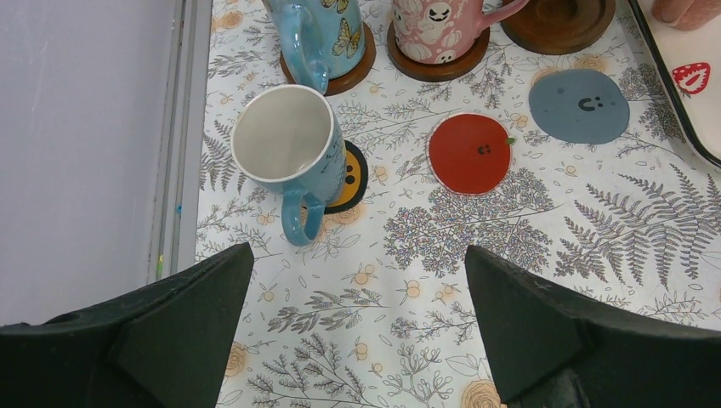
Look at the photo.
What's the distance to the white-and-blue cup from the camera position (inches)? 13.0
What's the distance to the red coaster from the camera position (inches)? 13.9
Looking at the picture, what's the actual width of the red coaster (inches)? 3.0
